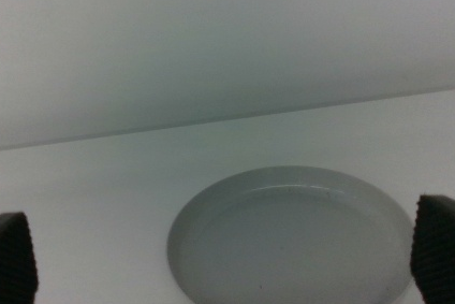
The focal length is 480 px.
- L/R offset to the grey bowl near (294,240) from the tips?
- 2.6 inches to the right
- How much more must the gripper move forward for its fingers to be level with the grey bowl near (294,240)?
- about 9.6 inches
